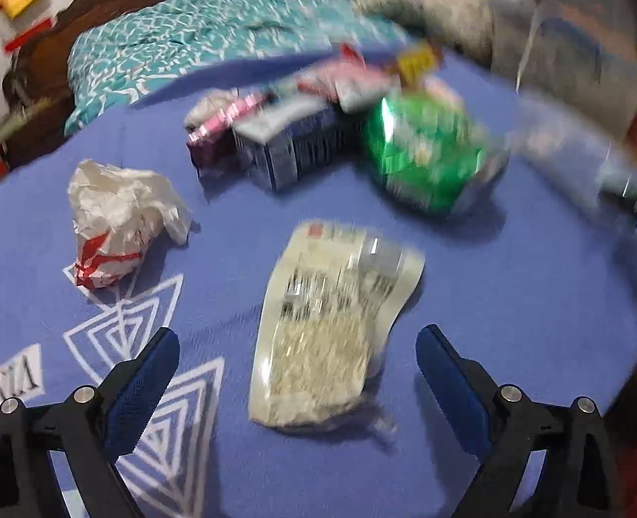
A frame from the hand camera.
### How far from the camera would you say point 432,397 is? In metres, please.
0.129

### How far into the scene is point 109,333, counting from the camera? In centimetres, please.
14.8

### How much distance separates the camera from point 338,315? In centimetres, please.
14.6

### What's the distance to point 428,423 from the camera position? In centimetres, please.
12.1

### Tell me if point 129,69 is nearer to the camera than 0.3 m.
No

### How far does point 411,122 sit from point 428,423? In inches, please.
7.4

